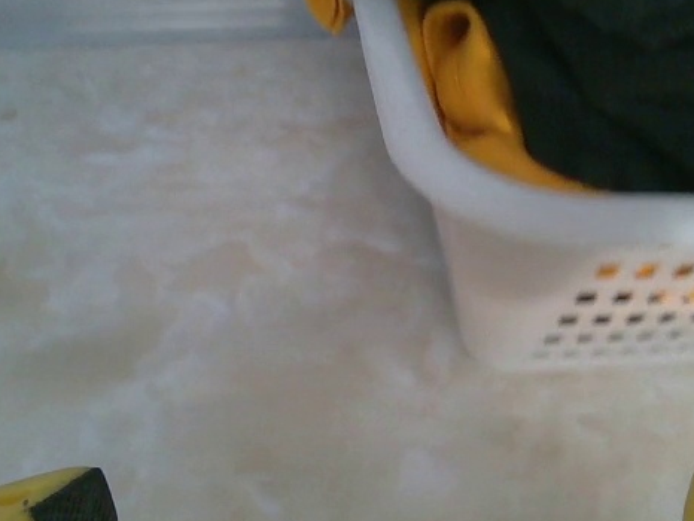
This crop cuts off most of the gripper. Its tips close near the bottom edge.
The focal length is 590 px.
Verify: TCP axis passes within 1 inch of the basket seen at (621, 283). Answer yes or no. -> no
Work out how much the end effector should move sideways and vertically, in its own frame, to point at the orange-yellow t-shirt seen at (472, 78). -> right by 0.9 inches; up by 1.9 inches
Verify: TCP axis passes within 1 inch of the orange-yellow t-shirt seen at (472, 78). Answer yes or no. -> no
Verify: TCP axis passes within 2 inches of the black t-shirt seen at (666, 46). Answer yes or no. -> no
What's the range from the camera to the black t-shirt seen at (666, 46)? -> approximately 5.3 inches
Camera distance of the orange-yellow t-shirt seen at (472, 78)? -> approximately 7.1 inches
